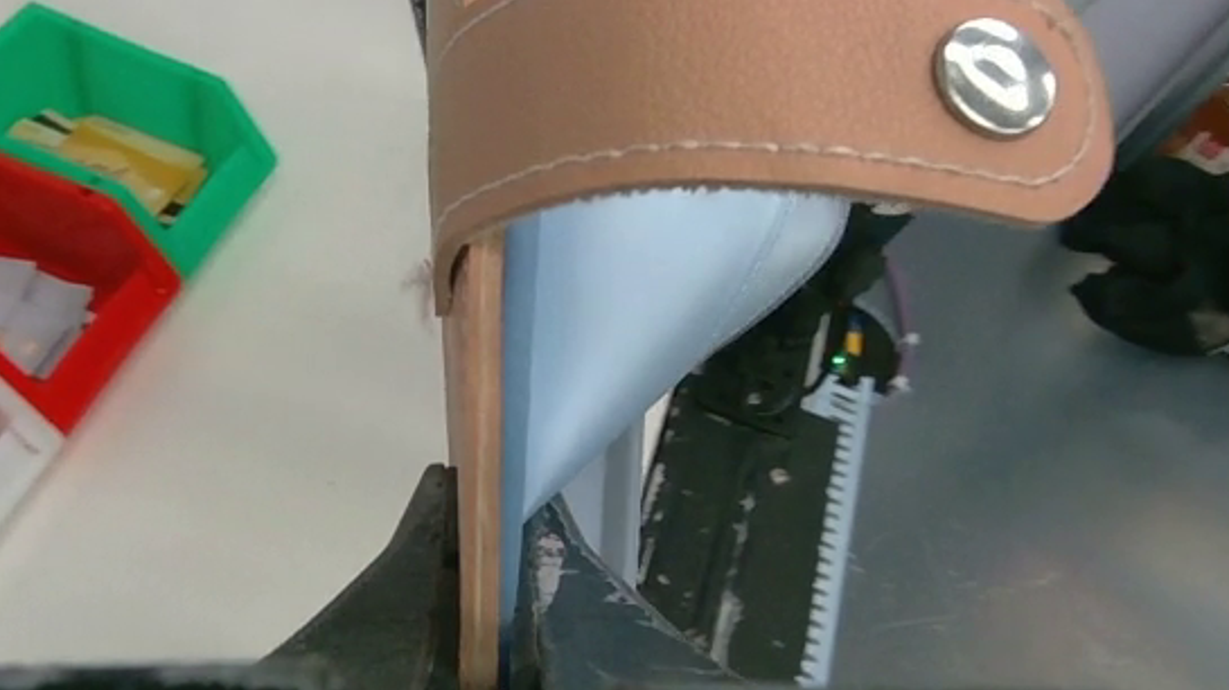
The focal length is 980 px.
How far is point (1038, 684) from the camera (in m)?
0.577
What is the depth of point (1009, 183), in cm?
6.9
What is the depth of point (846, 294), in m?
0.630
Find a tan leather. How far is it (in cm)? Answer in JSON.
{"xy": [682, 59], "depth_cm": 7.2}
